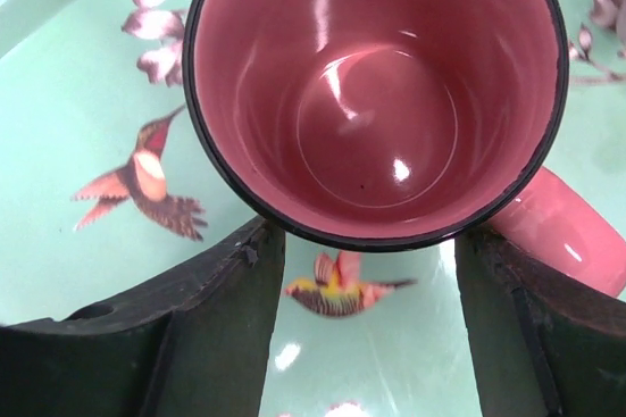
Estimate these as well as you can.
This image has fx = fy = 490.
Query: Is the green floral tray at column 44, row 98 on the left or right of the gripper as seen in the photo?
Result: From what I can see, left.
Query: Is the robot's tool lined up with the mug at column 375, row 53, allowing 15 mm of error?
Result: No
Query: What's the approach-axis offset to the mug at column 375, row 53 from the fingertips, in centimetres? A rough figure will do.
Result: Estimated 4 cm.
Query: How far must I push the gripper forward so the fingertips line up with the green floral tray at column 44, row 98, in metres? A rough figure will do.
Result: Estimated 0.09 m.
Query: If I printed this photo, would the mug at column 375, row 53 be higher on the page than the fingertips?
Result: Yes.
